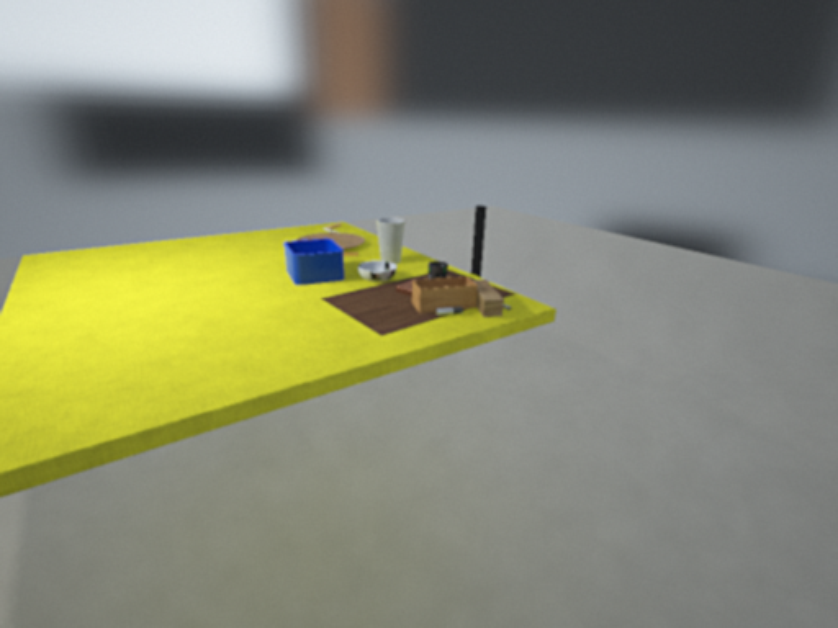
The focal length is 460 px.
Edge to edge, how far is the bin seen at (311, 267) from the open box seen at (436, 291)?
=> about 204 mm
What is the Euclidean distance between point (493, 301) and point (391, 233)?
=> about 381 mm
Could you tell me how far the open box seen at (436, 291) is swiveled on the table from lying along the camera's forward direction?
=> about 73 deg
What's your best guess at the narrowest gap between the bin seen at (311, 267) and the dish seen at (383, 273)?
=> about 32 mm
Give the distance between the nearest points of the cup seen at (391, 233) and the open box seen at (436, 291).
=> about 260 mm
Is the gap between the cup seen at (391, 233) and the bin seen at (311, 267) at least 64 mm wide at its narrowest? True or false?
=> true
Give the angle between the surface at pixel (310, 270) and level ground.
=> about 90 deg
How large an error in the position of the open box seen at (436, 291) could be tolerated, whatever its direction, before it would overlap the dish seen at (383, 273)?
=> about 127 mm
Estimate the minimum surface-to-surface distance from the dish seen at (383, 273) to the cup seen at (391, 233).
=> about 67 mm
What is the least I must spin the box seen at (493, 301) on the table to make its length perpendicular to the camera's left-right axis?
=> about 9 deg
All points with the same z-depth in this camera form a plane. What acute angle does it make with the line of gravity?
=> about 23 deg
